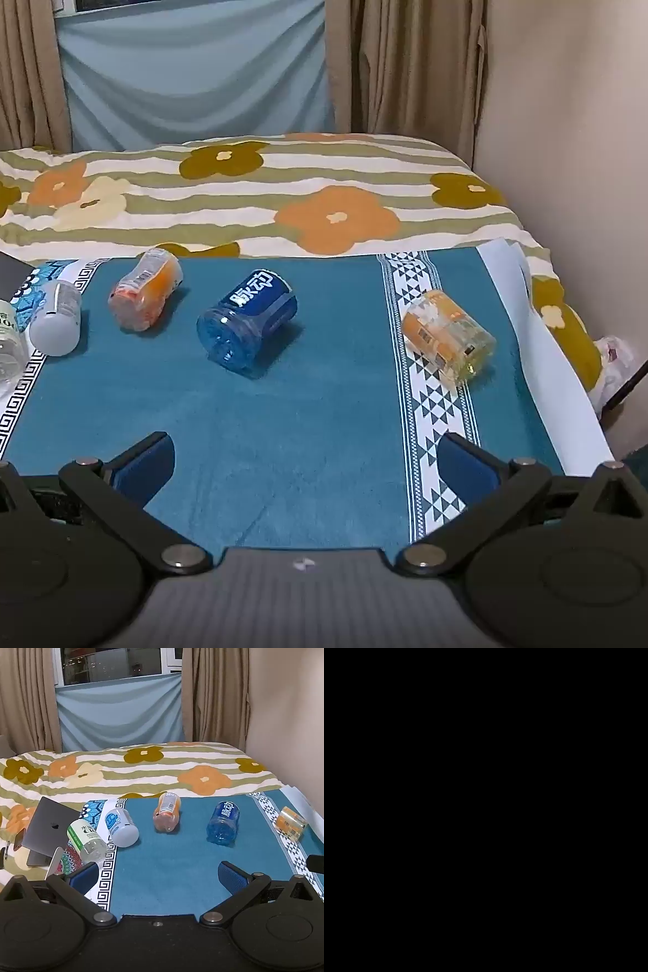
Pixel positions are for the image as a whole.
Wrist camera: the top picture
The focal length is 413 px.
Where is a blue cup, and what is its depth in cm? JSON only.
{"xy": [250, 330], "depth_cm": 36.7}
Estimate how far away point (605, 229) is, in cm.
72.7
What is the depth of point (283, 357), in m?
0.414
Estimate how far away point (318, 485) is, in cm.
31.8
